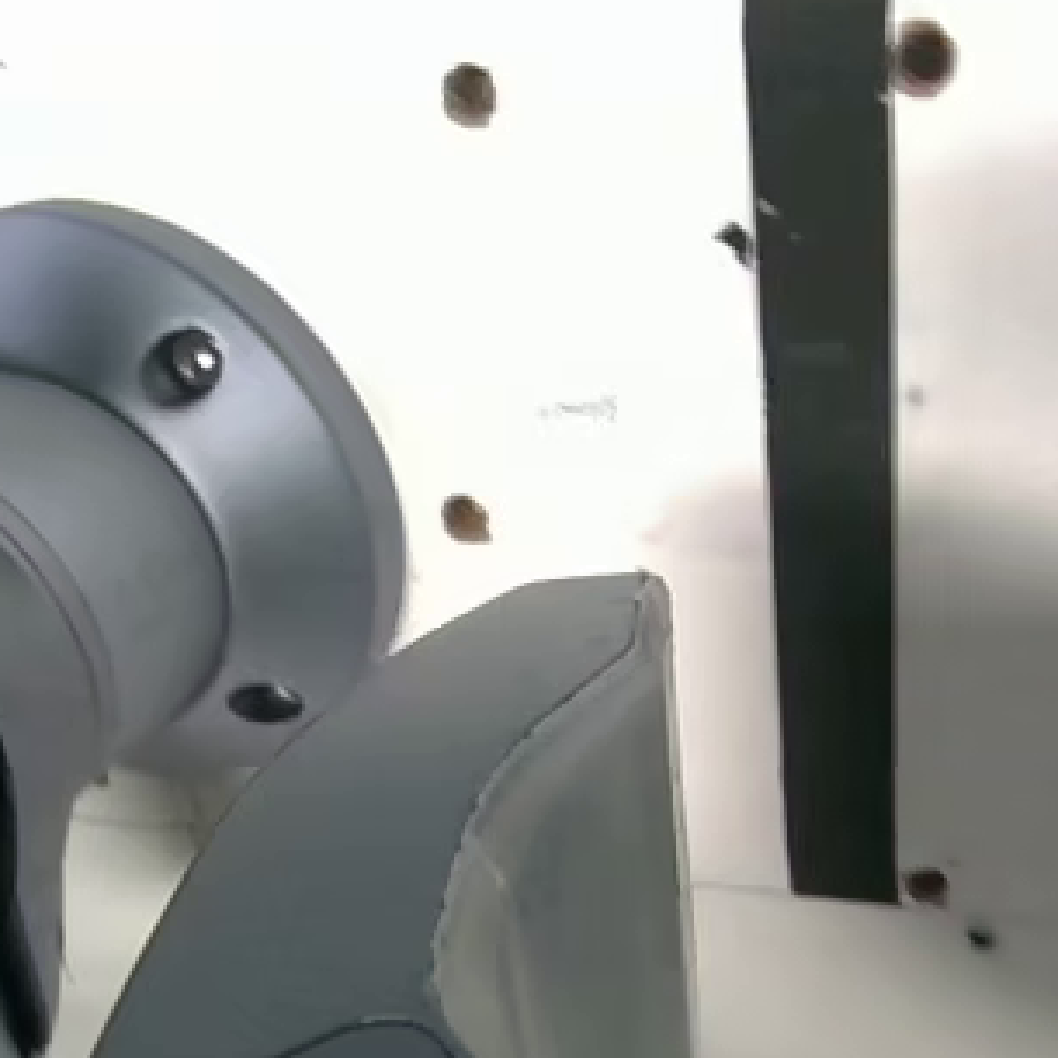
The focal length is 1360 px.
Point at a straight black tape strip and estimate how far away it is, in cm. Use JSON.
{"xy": [823, 435], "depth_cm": 20.7}
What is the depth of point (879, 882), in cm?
24.6
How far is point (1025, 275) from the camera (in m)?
0.19
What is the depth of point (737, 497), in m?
0.22
